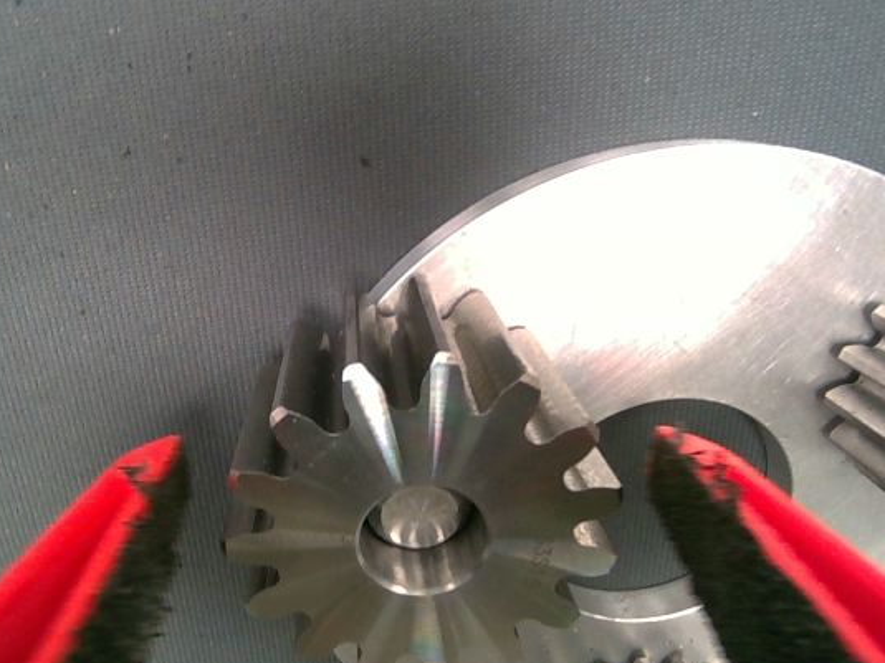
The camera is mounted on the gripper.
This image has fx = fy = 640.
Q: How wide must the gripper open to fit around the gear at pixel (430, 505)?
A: ~1.8 inches
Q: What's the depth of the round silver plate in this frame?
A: ~3.9 inches
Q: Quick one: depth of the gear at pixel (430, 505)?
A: ~3.3 inches
